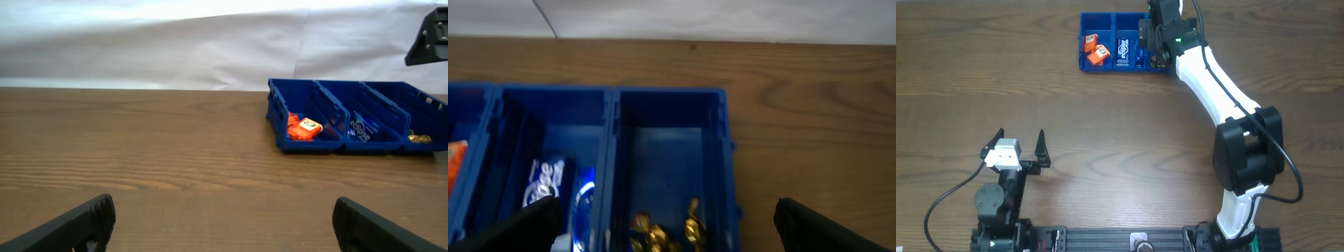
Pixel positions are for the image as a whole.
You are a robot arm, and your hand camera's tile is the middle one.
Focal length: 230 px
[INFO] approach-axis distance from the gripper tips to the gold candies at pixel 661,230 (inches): 3.0
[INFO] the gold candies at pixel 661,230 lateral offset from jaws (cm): 1.1 left
